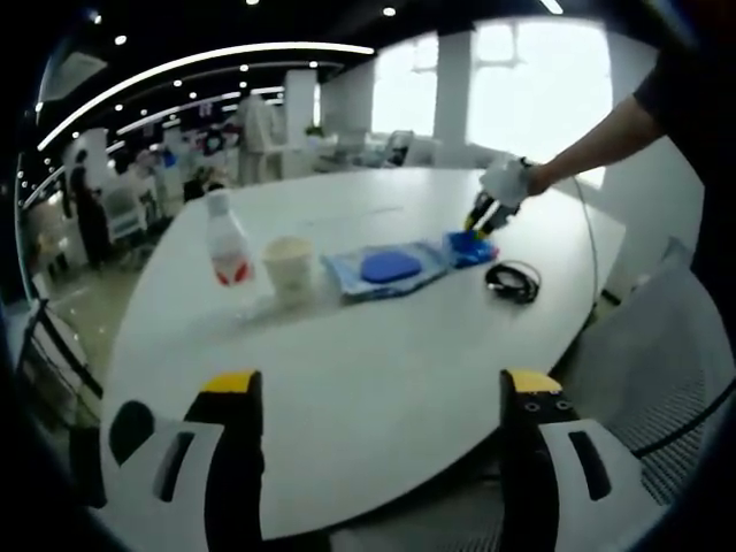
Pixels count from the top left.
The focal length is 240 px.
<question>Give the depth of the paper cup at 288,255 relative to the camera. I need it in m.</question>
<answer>The depth is 0.303m.</answer>
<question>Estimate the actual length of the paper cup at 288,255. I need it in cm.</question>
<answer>Probably 9.7cm.</answer>
